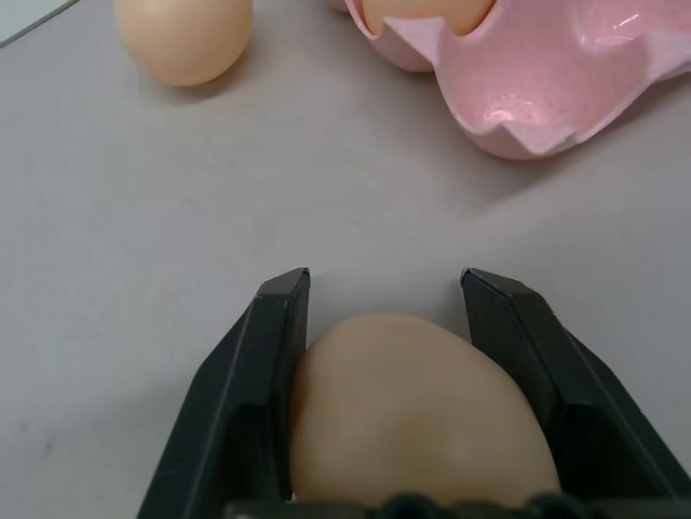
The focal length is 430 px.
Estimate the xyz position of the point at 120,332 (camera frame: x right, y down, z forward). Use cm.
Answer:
(-5.6, 1.8, 10.6)

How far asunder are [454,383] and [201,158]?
102 mm

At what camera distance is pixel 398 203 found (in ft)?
0.381

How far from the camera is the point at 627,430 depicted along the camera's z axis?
5.8cm

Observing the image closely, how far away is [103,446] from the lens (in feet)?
0.302

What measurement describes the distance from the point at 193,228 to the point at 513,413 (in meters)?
0.093

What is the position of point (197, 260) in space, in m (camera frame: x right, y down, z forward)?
(-0.040, 0.000, 0.114)

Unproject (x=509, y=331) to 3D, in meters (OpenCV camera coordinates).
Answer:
(0.029, 0.012, 0.075)

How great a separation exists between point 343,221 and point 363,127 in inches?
1.35

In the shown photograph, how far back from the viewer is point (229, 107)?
0.456 feet

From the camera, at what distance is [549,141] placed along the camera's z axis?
0.093 m

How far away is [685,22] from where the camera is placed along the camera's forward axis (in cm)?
12.2

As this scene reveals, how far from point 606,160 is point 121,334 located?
0.140m

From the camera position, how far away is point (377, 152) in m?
0.125

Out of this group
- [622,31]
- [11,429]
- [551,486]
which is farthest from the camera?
[622,31]

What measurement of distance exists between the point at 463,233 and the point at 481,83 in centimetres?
4.2

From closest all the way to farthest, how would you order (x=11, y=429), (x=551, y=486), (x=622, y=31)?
1. (x=551, y=486)
2. (x=11, y=429)
3. (x=622, y=31)

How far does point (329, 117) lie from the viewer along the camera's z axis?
0.436ft

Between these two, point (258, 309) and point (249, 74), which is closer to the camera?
point (258, 309)

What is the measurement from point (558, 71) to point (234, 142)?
0.096 metres

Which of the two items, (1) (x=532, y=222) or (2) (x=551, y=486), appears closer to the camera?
(2) (x=551, y=486)

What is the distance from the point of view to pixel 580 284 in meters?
0.098

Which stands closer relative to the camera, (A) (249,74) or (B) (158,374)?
(B) (158,374)
